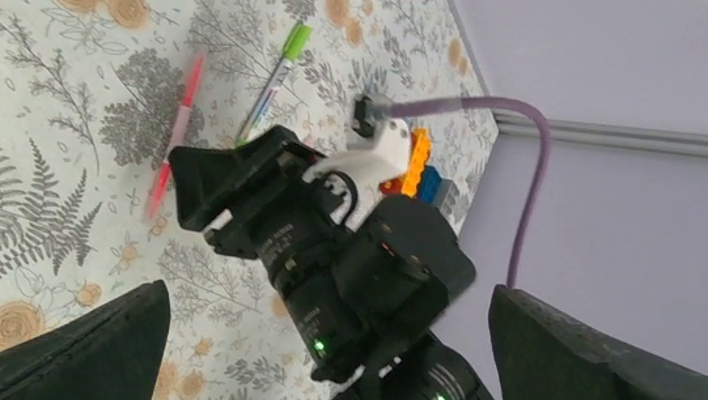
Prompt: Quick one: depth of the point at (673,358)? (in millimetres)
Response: Depth: 776 millimetres.

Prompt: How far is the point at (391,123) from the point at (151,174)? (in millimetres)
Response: Roughly 198 millimetres.

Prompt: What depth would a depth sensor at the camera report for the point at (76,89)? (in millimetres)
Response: It's 382 millimetres away.

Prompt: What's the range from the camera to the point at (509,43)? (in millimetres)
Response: I'd say 876 millimetres.

